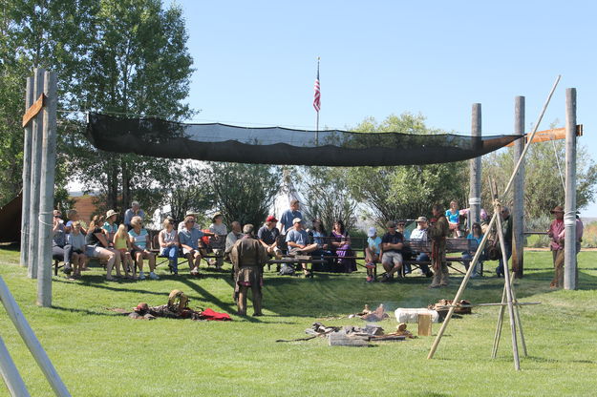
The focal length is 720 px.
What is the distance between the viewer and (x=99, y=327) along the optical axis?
9.66 m

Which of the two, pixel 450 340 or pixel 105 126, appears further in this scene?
pixel 105 126

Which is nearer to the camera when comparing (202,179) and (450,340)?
(450,340)

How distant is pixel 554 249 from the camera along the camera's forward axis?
14.0m

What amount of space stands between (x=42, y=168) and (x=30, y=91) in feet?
9.99

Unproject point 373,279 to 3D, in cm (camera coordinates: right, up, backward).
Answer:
(146, -158, -1418)

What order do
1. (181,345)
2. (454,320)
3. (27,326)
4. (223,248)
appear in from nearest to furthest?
(27,326) < (181,345) < (454,320) < (223,248)

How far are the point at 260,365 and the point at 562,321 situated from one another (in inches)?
241

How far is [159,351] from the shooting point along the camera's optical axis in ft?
25.9

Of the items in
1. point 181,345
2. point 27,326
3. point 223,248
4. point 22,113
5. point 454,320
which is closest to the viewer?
point 27,326

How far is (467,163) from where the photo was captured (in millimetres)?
36656

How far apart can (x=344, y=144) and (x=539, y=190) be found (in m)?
26.5

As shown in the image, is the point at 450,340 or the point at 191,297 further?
the point at 191,297

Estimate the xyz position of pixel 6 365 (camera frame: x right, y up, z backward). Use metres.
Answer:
(-1.17, -0.67, -2.89)

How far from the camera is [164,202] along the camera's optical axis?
103ft

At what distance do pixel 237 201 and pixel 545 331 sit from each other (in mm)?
19622

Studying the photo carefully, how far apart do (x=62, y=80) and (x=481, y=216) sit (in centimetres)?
2023

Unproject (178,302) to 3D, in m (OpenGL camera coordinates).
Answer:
(-1.91, -1.65, -11.50)

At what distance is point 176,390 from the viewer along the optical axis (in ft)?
19.1

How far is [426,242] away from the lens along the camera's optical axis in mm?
14508

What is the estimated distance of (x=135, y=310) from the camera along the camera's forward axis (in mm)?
10711

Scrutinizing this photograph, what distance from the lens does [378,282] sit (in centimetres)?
1407

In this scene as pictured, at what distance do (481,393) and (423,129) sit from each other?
34044 millimetres
